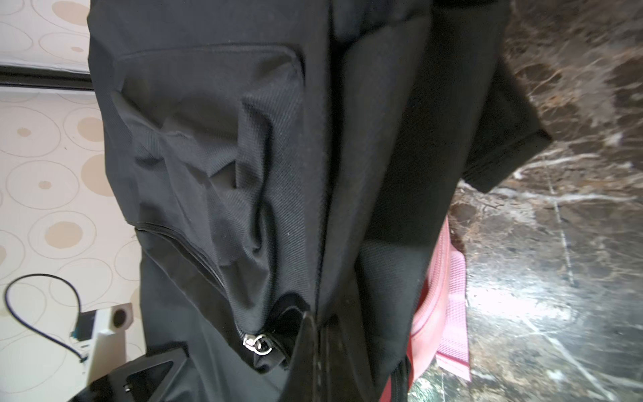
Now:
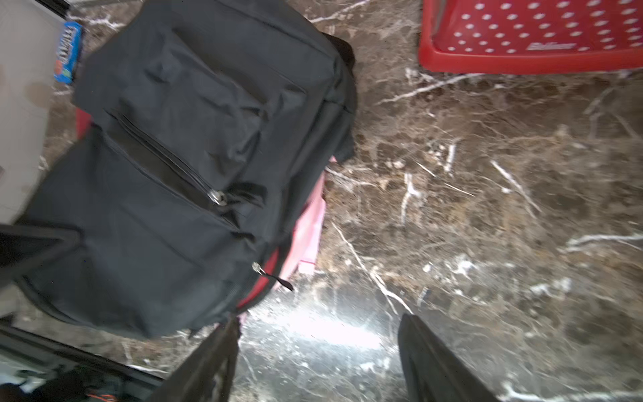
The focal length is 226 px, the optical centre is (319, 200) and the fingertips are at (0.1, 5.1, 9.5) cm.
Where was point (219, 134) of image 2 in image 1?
[223, 223]
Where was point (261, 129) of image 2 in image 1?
[259, 199]
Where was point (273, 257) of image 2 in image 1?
[384, 393]
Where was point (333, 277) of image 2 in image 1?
[515, 390]
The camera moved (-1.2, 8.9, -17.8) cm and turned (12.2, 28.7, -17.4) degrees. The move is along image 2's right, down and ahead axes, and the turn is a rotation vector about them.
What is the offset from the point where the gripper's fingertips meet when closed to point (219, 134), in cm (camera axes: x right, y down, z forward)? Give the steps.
In image 1: (223, 223)
Lens distortion: small
Corrected for the turn = (223, 223) rotated by (-12.2, -28.7, 17.4) degrees = (10, 227)
Shift in x = 10 - 219 = -209 px
Pixels from centre = 10 - 319 = -309 px
Depth = (focal length * move right - pixels from centre * move ahead) / shift = (226 * (-1.2) - (-309) * (-17.8)) / (-209) = (-271.2 - 5500.2) / (-209) = -5771.4 / (-209) = 27.6 cm
Right of the camera ≈ -12.3 cm
Down from the camera ≈ -7.5 cm
Offset = (right, down, depth) - fingertips = (-12.3, -7.5, 27.6) - (0.1, 5.1, 9.5) = (-12.4, -12.6, 18.1) cm
Between the fingers? no
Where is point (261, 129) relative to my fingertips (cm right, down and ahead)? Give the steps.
In image 1: (259, 199)
Lens distortion: small
Corrected for the turn = (259, 199) rotated by (-12.2, -28.7, 17.4) degrees = (99, 210)
Shift in x = 99 - 261 = -162 px
Pixels from centre = 99 - 319 = -220 px
Depth = (focal length * move right - pixels from centre * move ahead) / shift = (226 * (-1.2) - (-220) * (-17.8)) / (-162) = (-271.2 - 3916) / (-162) = -4187.2 / (-162) = 25.8 cm
Right of the camera ≈ -6.7 cm
Down from the camera ≈ -7.6 cm
Offset = (right, down, depth) - fingertips = (-6.7, -7.6, 25.8) - (0.1, 5.1, 9.5) = (-6.8, -12.7, 16.3) cm
Between the fingers? no
